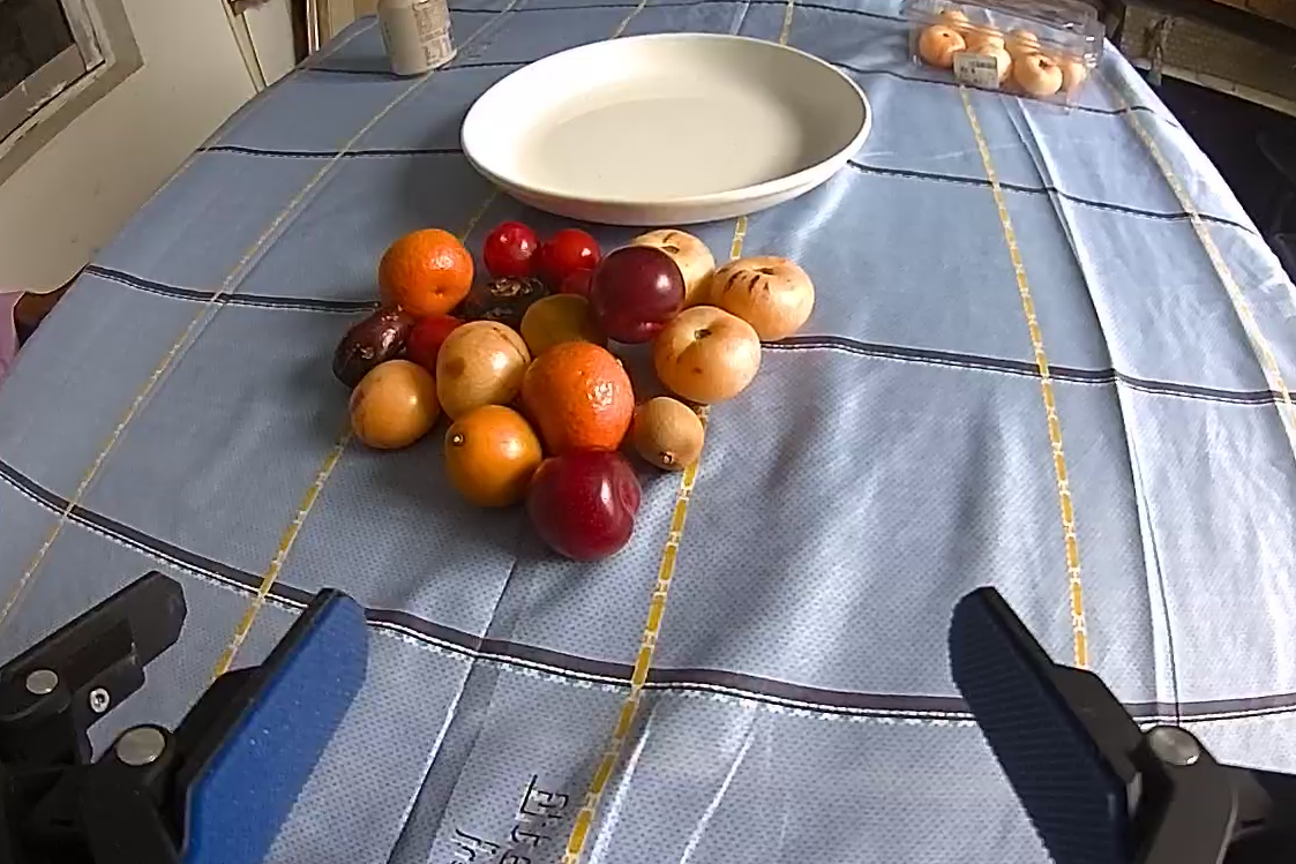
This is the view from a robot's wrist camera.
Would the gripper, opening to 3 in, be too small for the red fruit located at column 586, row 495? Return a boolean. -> False
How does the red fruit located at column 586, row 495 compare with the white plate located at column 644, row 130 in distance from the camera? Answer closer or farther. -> Closer.
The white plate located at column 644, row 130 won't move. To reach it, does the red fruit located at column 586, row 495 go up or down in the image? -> Up.
